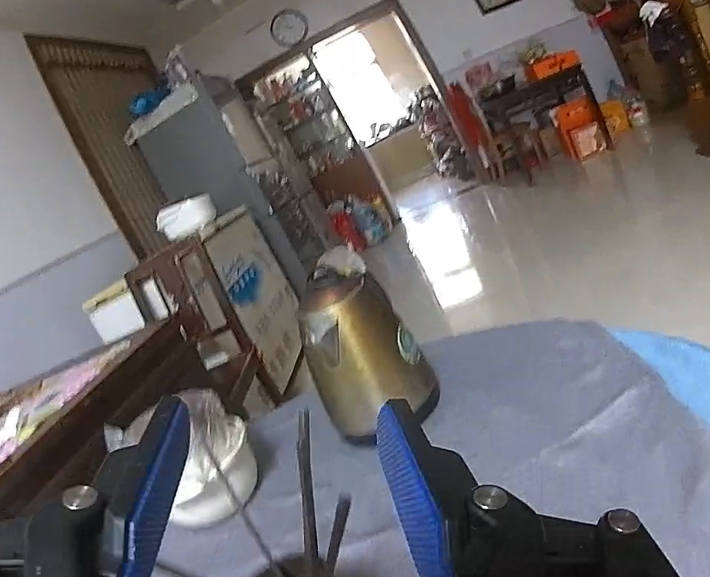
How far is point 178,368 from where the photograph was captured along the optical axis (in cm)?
99.1

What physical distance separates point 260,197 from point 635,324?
2319 mm

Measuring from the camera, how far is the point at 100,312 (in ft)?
6.072

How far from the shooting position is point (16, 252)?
173.5 centimetres

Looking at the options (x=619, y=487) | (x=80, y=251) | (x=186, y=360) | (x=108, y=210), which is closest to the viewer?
(x=619, y=487)

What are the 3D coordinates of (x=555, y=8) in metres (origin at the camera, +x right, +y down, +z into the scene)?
(2.083, -2.669, 3.730)

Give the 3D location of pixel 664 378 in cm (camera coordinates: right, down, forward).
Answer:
(34.8, 9.7, 43.5)

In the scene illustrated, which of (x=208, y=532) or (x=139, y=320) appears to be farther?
(x=139, y=320)

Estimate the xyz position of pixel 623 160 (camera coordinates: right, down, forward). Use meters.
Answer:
(2.047, -0.925, 3.044)

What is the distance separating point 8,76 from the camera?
1.963 meters

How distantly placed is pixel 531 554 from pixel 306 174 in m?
4.712

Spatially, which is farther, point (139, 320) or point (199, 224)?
point (199, 224)

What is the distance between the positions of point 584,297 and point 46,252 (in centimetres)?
245.1

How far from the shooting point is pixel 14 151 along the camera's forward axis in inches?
74.16

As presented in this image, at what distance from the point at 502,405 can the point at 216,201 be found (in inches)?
109.04

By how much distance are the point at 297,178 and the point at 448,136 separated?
1727mm

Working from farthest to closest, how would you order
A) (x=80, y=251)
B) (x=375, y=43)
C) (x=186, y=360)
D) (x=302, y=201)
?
(x=375, y=43)
(x=302, y=201)
(x=80, y=251)
(x=186, y=360)

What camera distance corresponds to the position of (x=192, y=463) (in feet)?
1.786

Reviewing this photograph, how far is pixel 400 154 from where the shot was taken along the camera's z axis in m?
4.859

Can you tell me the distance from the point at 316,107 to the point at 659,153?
3241 mm

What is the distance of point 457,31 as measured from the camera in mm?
4003

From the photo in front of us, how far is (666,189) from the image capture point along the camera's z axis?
2264 millimetres

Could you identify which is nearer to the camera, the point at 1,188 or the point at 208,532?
the point at 208,532
